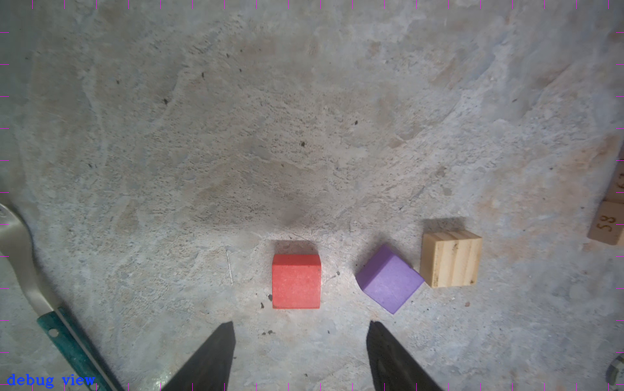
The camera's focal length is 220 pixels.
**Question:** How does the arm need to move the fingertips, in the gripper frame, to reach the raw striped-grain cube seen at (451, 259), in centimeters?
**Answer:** right 9.5 centimeters, up 0.0 centimeters, forward 4.5 centimeters

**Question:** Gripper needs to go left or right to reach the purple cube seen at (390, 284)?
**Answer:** right

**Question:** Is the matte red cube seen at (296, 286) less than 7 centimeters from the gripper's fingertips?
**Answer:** yes

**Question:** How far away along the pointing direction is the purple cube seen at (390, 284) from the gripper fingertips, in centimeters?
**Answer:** 4.1 centimeters

